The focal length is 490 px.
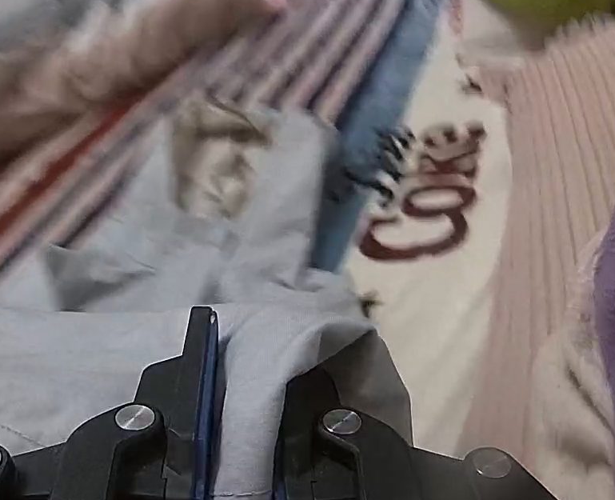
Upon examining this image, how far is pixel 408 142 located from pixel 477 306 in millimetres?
255

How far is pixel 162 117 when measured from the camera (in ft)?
2.462

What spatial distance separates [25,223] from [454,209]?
1.794 feet

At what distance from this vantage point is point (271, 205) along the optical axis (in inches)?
19.87

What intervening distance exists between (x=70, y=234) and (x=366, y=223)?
35.8 cm

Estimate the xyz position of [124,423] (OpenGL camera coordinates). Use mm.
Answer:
(-31, -31, -78)

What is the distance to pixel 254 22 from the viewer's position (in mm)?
968

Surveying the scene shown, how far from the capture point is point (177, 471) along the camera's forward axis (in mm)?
75

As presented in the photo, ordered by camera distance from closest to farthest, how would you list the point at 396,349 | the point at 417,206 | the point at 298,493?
the point at 298,493 → the point at 396,349 → the point at 417,206

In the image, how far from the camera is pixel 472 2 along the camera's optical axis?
767mm

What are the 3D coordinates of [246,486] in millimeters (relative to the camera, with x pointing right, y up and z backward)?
(-10, -44, -83)

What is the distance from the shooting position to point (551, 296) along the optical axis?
34.4 centimetres

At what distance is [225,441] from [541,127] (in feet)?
1.734

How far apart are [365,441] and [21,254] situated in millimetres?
598

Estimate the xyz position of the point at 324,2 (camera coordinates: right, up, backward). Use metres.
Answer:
(0.053, 0.558, -1.020)

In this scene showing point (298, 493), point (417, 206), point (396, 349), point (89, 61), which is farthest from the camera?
point (89, 61)

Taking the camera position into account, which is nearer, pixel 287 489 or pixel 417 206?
pixel 287 489

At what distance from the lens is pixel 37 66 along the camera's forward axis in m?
0.739

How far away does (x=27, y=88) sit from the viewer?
0.733 meters

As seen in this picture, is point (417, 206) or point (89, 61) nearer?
point (417, 206)

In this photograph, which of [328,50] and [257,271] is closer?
[257,271]

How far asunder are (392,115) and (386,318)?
1.058 feet

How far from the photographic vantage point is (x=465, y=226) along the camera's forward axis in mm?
464
